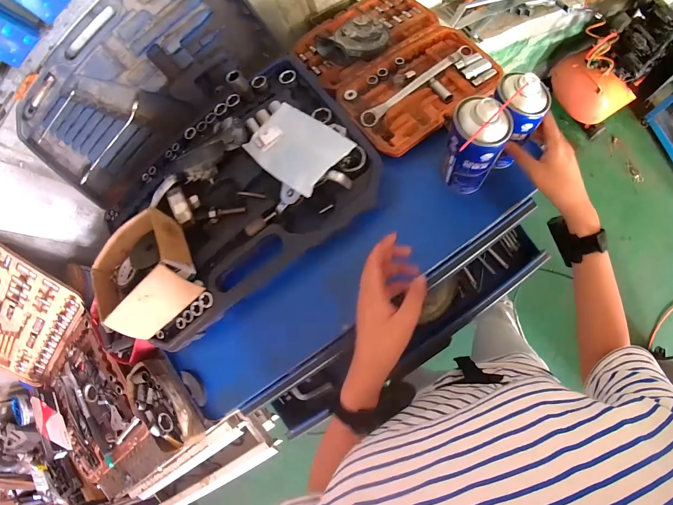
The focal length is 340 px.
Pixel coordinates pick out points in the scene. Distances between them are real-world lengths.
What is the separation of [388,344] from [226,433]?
22.96 inches

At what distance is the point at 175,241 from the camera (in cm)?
44.7

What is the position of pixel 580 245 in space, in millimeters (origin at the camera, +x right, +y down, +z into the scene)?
(354, -20, 398)

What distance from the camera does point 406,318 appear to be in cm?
32.8

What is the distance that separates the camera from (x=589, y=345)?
311mm

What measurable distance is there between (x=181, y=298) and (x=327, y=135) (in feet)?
1.032

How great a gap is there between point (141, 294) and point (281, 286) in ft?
0.693

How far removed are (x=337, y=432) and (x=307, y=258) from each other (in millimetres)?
255

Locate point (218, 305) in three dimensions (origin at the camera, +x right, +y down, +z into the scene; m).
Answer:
(-0.174, 0.074, 0.466)

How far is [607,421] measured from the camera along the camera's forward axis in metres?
0.148

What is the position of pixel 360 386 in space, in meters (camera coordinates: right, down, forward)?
(0.024, 0.139, 0.330)

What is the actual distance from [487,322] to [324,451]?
622 mm

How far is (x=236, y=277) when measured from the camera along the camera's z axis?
0.467 m

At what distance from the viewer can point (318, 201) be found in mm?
494

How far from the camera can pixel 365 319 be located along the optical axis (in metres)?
0.336

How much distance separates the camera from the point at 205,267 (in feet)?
1.578

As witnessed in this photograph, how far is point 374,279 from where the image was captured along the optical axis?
1.098 ft
